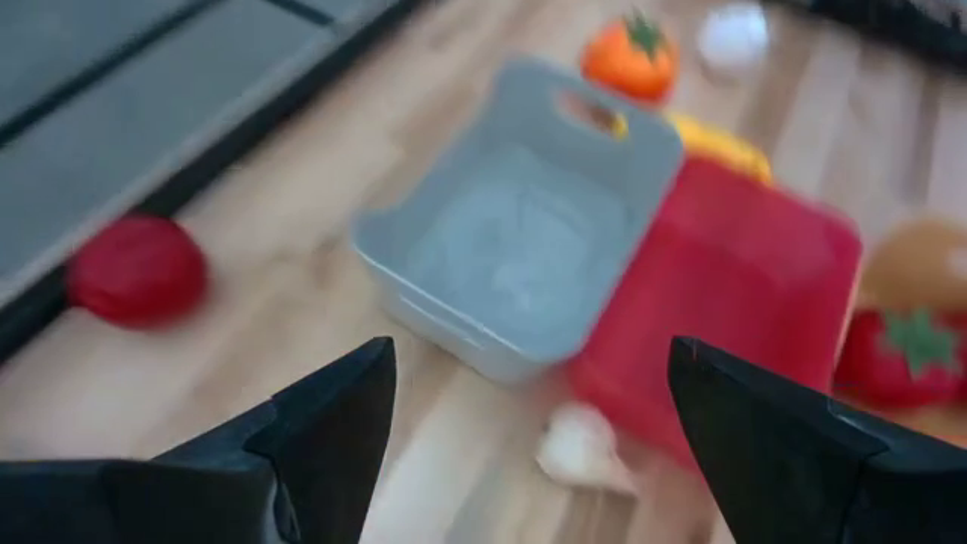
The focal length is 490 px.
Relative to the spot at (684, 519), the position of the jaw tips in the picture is higher.
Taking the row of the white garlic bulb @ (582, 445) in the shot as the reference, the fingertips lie above it.
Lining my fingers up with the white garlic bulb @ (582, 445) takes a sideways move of 1.5 inches to the right.
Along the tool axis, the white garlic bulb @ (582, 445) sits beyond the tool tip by 4.6 inches.
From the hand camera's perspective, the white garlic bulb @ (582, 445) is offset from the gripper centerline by 4.6 inches down.
